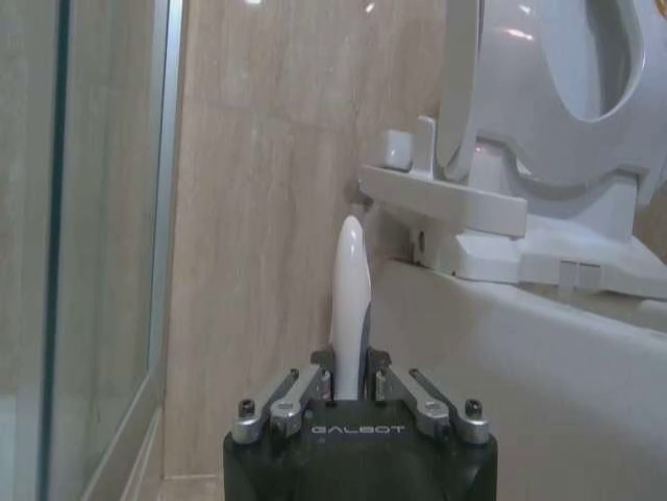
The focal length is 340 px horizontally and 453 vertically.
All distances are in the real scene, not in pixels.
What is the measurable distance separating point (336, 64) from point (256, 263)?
37.3cm

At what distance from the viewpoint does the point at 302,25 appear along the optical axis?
2.359 feet

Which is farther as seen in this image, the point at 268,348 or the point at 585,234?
the point at 268,348

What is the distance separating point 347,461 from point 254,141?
66.2 centimetres

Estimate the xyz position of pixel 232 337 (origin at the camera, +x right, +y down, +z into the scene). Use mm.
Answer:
(-227, 130, 725)

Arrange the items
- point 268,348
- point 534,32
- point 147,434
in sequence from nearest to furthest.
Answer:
point 534,32, point 147,434, point 268,348

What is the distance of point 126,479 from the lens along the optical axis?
49.8 cm

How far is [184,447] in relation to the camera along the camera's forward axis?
713mm

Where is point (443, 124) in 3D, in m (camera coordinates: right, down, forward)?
(0.153, -0.145, 0.488)

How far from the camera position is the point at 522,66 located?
450 mm

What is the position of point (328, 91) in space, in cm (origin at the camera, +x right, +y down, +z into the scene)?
(-2.0, -27.6, 74.4)

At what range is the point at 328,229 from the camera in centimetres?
76.9

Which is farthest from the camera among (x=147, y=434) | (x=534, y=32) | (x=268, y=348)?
(x=268, y=348)

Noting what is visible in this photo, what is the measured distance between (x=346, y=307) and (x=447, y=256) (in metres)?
0.308

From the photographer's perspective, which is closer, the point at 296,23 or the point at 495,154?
the point at 495,154

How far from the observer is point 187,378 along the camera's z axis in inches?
27.60

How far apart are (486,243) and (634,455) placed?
0.744ft

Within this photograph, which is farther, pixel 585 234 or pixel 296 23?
pixel 296 23

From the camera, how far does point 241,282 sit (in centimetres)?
72.0

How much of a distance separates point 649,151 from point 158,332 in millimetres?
892

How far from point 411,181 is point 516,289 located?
0.164 meters

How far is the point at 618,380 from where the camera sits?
0.889 feet

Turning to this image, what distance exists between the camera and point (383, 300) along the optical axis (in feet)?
1.801
